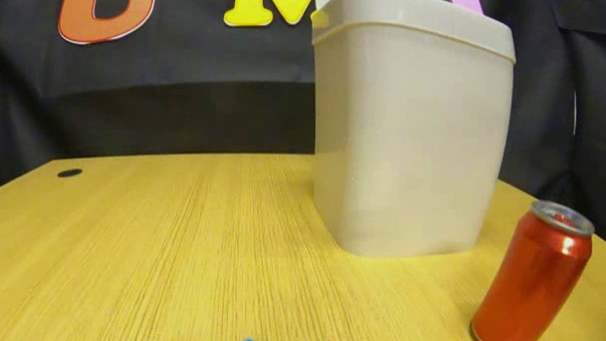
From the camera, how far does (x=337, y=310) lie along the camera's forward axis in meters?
0.194

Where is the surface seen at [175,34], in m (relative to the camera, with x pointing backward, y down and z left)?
(-0.592, -0.346, 0.251)

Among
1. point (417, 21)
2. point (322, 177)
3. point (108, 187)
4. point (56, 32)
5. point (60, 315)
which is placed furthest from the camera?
point (56, 32)

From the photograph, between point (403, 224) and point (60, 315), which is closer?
point (60, 315)

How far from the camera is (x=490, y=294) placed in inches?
6.71

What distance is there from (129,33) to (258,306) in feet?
2.246

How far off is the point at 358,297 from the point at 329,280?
1.13 inches

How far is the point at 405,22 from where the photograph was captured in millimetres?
219

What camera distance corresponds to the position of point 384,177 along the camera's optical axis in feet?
0.841

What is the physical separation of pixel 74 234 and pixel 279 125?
460mm

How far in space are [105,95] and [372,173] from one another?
0.599 metres

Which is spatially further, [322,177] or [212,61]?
[212,61]

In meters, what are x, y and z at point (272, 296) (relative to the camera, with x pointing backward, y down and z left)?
(-0.204, 0.099, 0.020)

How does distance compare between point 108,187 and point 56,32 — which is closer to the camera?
point 108,187

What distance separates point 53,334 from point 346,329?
0.191 meters

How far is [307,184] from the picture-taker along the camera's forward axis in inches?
18.35

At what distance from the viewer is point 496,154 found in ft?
0.877

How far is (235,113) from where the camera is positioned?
0.624 meters

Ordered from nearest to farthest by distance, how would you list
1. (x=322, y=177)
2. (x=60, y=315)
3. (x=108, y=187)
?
(x=60, y=315)
(x=322, y=177)
(x=108, y=187)

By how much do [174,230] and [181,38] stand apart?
0.515m

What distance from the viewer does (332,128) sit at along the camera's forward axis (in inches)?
11.92

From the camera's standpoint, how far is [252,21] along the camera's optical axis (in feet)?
2.029

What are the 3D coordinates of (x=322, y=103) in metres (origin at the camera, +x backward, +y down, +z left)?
(-0.335, -0.082, -0.023)
